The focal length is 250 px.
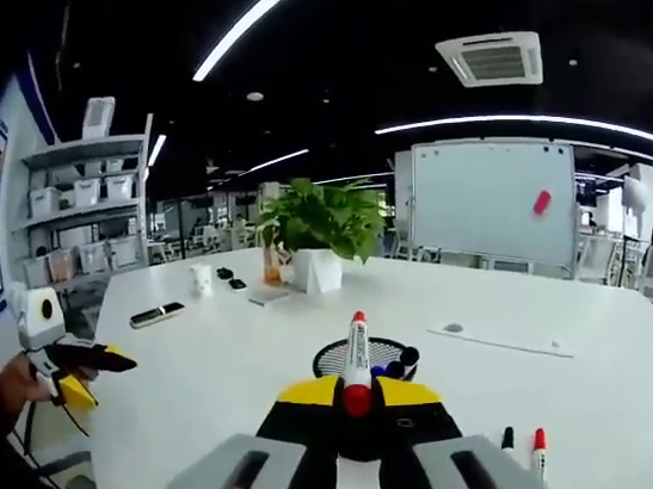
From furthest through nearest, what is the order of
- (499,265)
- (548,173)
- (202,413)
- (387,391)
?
(499,265), (548,173), (202,413), (387,391)

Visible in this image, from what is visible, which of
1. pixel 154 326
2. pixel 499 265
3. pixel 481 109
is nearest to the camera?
pixel 154 326

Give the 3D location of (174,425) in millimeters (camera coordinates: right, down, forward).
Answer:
(-191, 209, 201)

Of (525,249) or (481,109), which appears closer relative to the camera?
(525,249)

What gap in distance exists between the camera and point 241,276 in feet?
3.187

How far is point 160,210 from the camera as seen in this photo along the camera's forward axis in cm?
431.4

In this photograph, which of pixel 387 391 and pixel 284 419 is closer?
pixel 284 419

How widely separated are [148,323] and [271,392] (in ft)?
1.390

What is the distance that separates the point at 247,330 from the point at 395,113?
152.53 inches

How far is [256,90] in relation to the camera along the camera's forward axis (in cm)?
273.9

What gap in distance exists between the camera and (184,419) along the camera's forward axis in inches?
8.49

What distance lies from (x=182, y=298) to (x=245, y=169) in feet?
15.901

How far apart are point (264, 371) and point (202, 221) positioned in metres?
5.524

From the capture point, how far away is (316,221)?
63.5 cm

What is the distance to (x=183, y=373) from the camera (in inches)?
12.33

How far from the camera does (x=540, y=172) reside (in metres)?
0.821

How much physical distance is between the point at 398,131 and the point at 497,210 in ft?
12.280

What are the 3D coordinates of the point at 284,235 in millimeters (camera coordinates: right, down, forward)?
(-112, -25, 669)

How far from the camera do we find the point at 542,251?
851 millimetres

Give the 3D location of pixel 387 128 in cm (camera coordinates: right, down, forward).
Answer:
(103.1, -208.2, 401.8)

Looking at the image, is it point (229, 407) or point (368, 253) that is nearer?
point (229, 407)

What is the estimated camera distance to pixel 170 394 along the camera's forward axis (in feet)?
0.850

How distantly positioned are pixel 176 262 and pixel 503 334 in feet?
5.653
